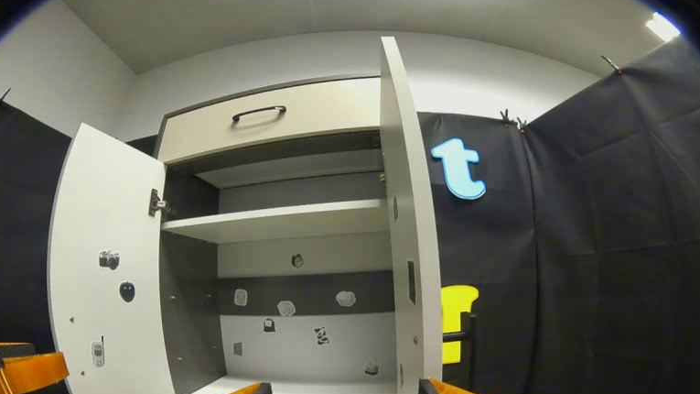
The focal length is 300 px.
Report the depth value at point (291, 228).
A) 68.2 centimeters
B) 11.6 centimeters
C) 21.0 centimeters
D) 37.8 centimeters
A
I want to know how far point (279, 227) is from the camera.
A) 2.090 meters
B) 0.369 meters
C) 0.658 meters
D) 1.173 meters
C
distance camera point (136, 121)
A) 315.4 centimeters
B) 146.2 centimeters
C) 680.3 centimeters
B
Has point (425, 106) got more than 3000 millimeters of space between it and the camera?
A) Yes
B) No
B
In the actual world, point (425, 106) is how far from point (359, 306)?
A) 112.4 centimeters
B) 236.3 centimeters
A
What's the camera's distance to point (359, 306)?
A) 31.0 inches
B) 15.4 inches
A
